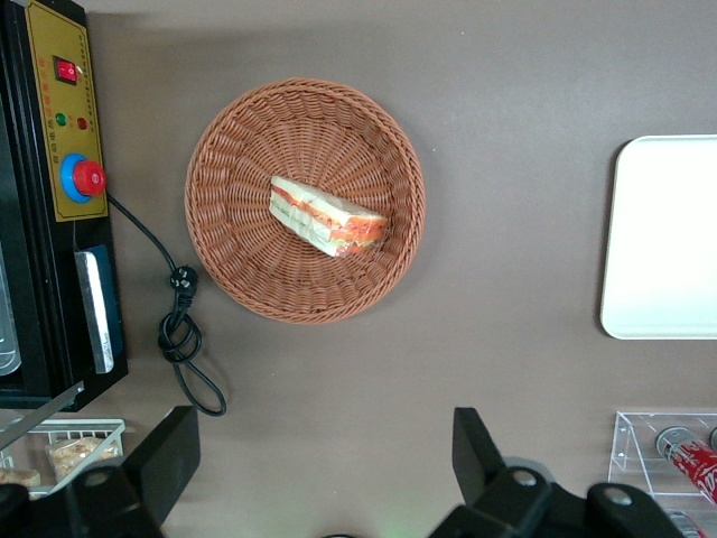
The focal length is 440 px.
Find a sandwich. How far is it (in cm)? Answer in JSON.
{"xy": [327, 216], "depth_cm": 46.5}
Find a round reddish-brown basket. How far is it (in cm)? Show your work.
Pixel: (236, 270)
Edges: (304, 79), (304, 323)
Apparent size = 323 - 79 = 244 px
True size: about 29.1 cm
Depth = focal length * true size / apparent size = 440 * 29.1 / 244 = 52.5 cm
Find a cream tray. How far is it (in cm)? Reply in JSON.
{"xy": [667, 240], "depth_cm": 56.4}
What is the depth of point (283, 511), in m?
0.680
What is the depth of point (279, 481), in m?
0.669
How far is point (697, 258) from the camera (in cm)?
56.7
